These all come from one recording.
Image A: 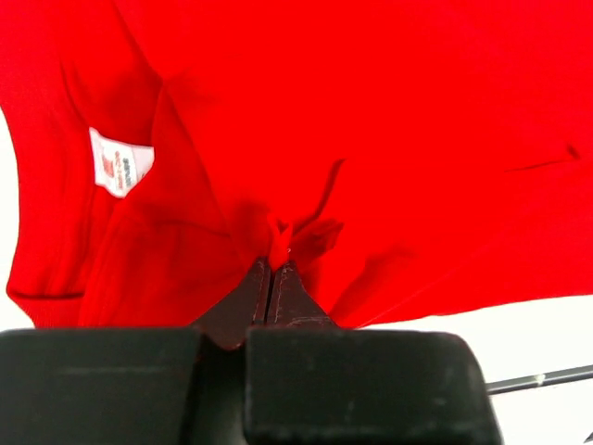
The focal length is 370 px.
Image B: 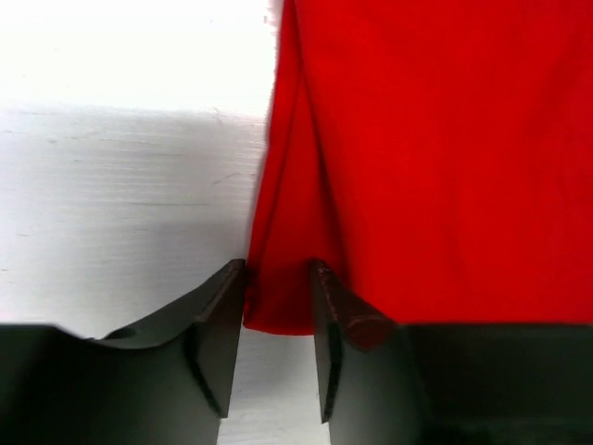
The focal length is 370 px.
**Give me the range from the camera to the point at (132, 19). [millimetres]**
116 mm.

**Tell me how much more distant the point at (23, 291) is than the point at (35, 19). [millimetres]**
24 mm.

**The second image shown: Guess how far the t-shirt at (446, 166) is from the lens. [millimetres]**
150 mm.

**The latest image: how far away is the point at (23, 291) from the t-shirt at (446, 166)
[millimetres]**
172 mm.

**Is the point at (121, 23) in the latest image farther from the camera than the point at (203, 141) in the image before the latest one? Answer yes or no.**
No.

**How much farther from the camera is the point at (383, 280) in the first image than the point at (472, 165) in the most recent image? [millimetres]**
52 mm.

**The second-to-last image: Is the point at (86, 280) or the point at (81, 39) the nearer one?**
The point at (81, 39).

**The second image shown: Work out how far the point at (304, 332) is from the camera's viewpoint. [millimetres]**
160 mm.

